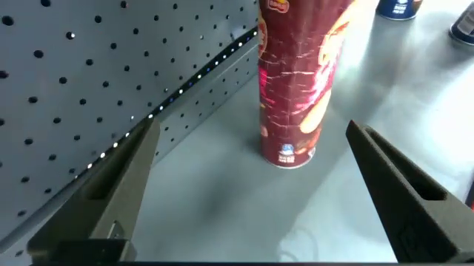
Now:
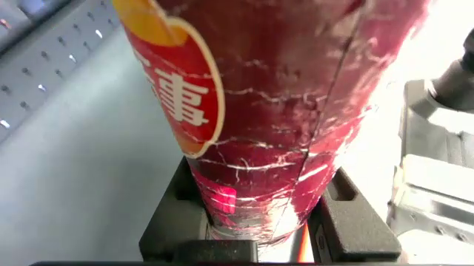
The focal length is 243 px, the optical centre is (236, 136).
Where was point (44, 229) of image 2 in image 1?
[211, 198]
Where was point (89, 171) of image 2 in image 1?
[248, 164]
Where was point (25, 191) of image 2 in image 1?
[201, 165]
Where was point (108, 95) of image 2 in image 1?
hidden
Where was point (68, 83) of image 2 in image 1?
[238, 88]
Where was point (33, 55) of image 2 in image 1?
[229, 65]
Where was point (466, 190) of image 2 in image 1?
out of view
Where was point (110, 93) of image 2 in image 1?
hidden
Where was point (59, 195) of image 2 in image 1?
[224, 176]
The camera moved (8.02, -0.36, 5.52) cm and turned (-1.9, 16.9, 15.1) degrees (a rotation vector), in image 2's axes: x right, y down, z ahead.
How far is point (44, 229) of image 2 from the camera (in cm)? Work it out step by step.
In image 1: (211, 198)
Lens distortion: small
With the camera's turn undone = (211, 198) rotated by (1.9, -16.9, -15.1) degrees = (153, 208)
Shift in x = 153 - 44 = 109 px
Pixels from centre = 153 - 236 = -83 px
Depth = (focal length × move right - pixels from centre × move ahead) / shift = (243 × 8.02 - (-83) × 5.52) / 109 = (1948.86 - (-458.16)) / 109 = 2407.02 / 109 = 22.1 cm
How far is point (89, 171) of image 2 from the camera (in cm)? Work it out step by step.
In image 1: (248, 164)
Lens distortion: small
With the camera's turn undone = (248, 164) rotated by (1.9, -16.9, -15.1) degrees = (182, 162)
Shift in x = 182 - 89 = 93 px
Pixels from centre = 182 - 236 = -54 px
Depth = (focal length × move right - pixels from centre × move ahead) / shift = (243 × 8.02 - (-54) × 5.52) / 93 = (1948.86 - (-298.08)) / 93 = 2246.94 / 93 = 24.2 cm
